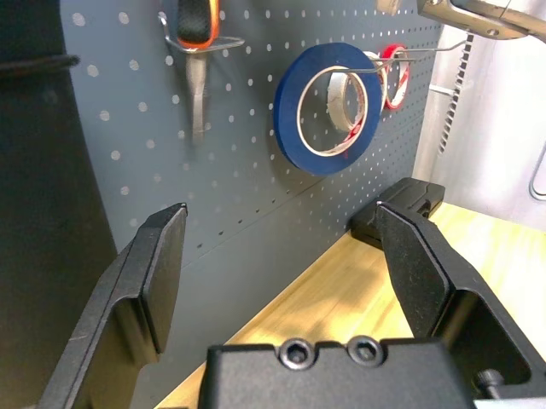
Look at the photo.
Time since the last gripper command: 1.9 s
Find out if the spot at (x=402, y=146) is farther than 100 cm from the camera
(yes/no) No.
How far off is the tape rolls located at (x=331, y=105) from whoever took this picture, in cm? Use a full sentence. As far as I can tell, the tape rolls located at (x=331, y=105) are 37.8 cm from the camera.
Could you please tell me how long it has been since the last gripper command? It has been 1.9 seconds since the last gripper command.
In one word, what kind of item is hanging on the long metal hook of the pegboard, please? Tape
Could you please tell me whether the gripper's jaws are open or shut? Open
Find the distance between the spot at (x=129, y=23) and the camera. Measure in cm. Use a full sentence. The distance from the camera to the spot at (x=129, y=23) is 18.5 cm.
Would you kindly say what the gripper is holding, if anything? Nothing at all
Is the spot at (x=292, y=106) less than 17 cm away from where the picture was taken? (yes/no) No.
